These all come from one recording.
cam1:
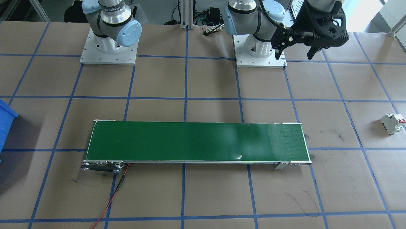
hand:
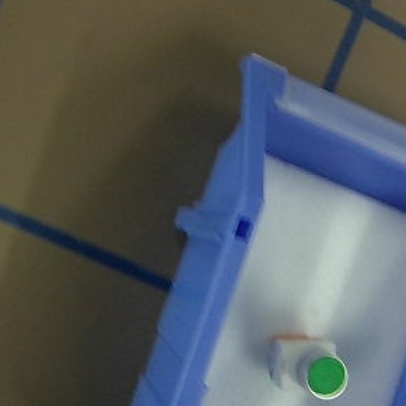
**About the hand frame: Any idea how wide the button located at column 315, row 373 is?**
~0.027 meters

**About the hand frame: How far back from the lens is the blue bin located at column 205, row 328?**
~0.333 meters

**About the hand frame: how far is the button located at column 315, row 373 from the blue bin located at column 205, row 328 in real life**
~0.131 meters

